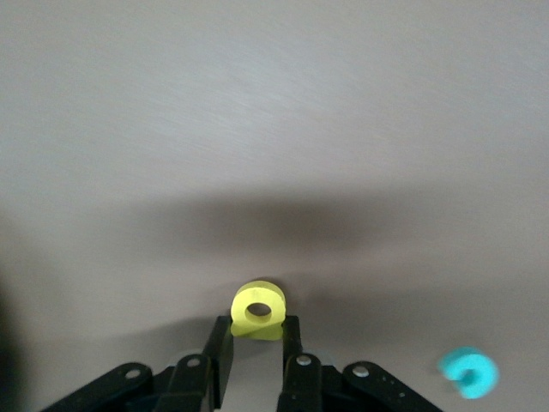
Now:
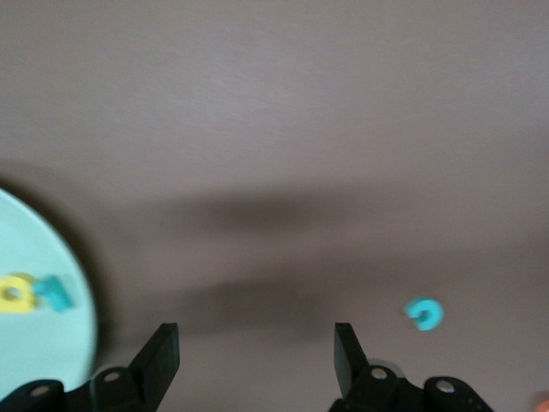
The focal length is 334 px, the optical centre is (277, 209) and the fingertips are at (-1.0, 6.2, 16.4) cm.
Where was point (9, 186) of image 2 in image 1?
out of view
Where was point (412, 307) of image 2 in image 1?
[452, 363]
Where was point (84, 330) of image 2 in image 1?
out of view
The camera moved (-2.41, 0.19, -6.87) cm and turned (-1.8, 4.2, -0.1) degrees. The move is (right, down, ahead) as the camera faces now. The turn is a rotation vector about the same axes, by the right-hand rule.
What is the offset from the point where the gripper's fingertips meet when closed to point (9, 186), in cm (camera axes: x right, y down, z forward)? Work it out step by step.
Same point in image 1: out of view, so can't triangulate
Depth ≈ 21.1 cm
Right of the camera ≈ -17.1 cm
Down from the camera ≈ -1.5 cm
Offset = (right, down, depth) − fingertips = (-17.1, -1.5, 21.1) − (-1.0, 6.2, 16.4) = (-16.1, -7.7, 4.7) cm
Would closing now pinch that exact spot? no
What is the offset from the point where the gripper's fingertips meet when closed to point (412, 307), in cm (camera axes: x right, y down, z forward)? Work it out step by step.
Same point in image 1: (452, 363)
Lens distortion: small
With the camera's turn undone = (452, 363) rotated by (1.8, -4.2, 0.1) degrees = (420, 346)
Disparity in y = 346 − 307 = 39 px
Pixels from centre = 346 − 209 = 137 px
Depth = (focal length × move down − pixels from centre × move ahead) ÷ disparity = (334 × 0.19 − 137 × (-6.87)) ÷ 39 = (63.46 − (-941.19)) ÷ 39 = 1004.65 ÷ 39 = 25.8 cm
Right of the camera ≈ 10.6 cm
Down from the camera ≈ 7.6 cm
Offset = (right, down, depth) − fingertips = (10.6, 7.6, 25.8) − (-1.0, 6.2, 16.4) = (11.6, 1.4, 9.4) cm
Would closing now pinch that exact spot? no
